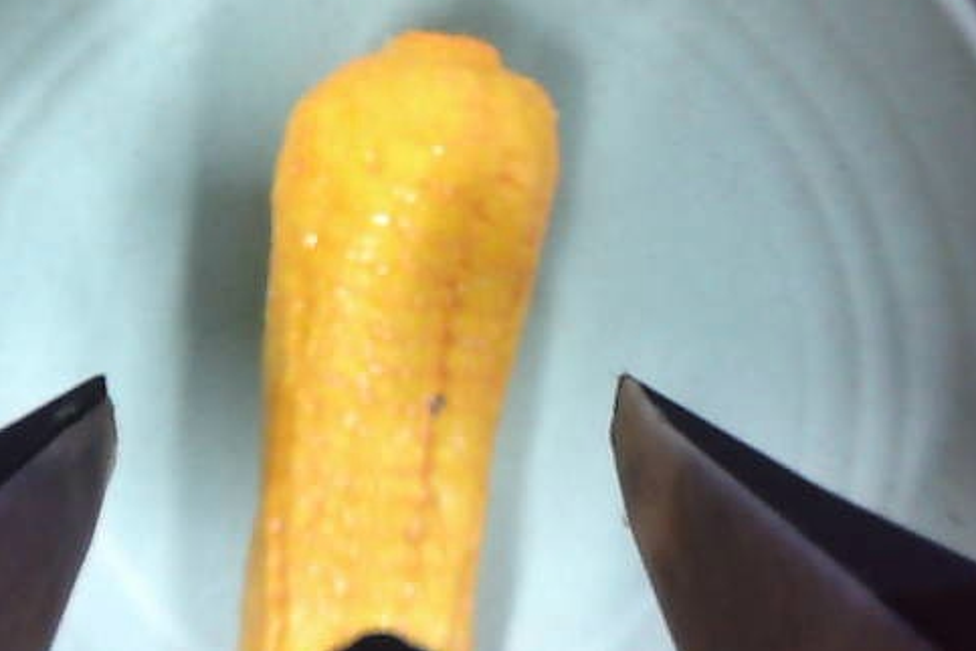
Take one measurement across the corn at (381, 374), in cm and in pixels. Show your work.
Physical span: about 3.3 cm
Endpoints: (264, 366), (505, 383)
Span in the image = sqrt((505 - 264)^2 + (383 - 366)^2) = 242 px
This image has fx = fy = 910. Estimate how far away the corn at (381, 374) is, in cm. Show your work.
Distance = focal length * physical span / span in the image = 910 * 3.3 / 242 = 12.4 cm
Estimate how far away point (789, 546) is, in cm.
8.6
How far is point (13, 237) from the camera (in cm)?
15.0
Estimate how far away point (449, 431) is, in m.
0.118
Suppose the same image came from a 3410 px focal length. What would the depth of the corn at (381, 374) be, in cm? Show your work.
Distance = focal length * physical span / span in the image = 3410 * 3.3 / 242 = 46.5 cm
